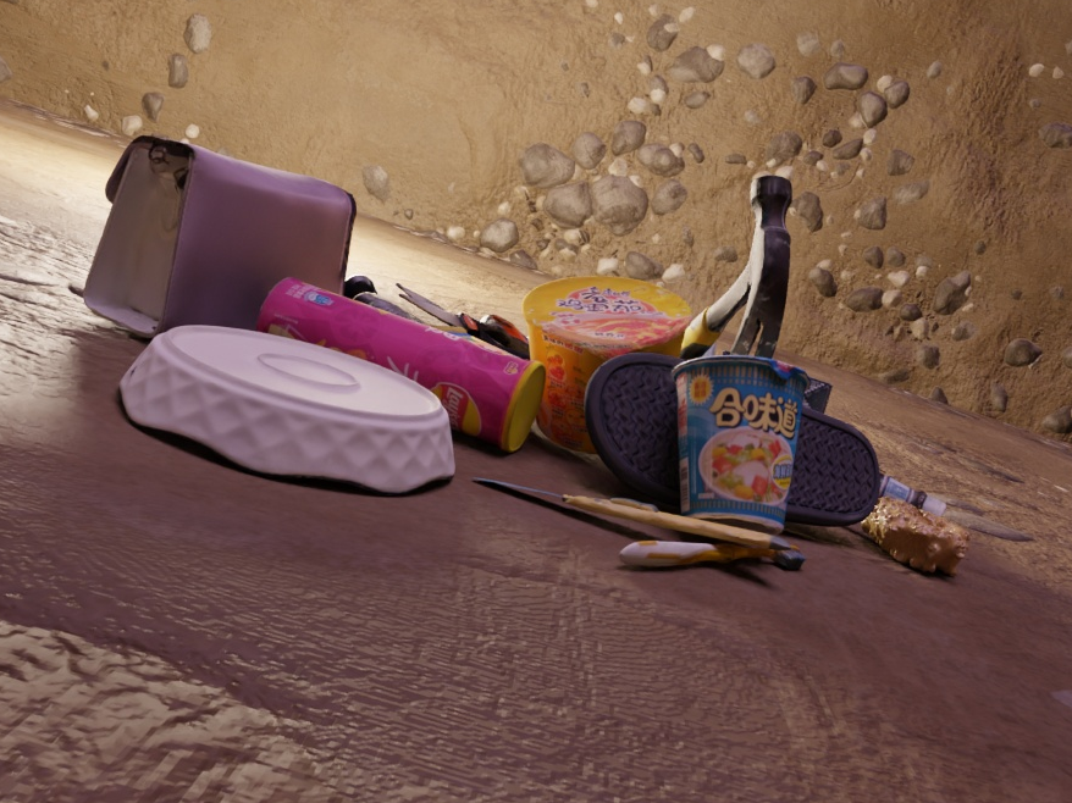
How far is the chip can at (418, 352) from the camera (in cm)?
84.7
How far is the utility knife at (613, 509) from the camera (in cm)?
72.5
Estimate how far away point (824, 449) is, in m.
0.837
